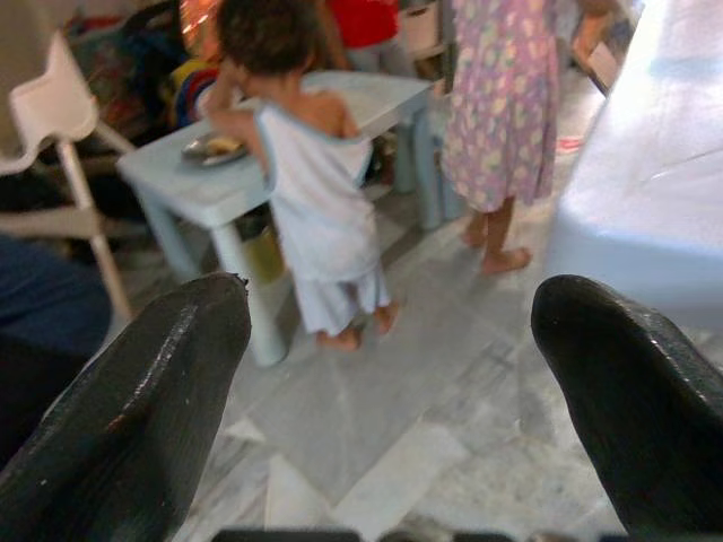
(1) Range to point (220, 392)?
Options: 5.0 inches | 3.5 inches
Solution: 3.5 inches
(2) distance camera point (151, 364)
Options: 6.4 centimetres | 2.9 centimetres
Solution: 6.4 centimetres
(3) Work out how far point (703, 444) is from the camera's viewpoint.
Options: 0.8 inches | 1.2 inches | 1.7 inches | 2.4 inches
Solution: 2.4 inches
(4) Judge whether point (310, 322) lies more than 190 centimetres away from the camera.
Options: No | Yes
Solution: No
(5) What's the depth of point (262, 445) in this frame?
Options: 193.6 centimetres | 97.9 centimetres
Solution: 97.9 centimetres
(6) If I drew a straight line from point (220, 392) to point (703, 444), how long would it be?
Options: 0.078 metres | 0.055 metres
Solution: 0.078 metres
